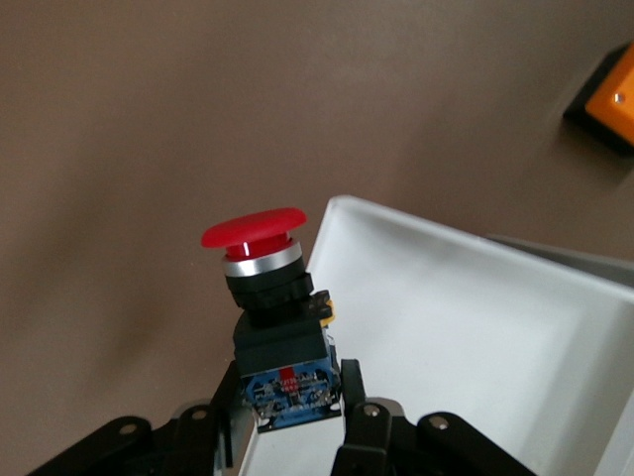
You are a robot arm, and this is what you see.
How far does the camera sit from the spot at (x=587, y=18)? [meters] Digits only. 0.356
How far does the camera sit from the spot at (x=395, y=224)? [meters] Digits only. 0.229
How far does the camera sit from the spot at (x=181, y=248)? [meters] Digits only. 0.399
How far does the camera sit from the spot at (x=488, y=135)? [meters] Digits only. 0.374
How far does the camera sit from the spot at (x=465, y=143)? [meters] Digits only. 0.376
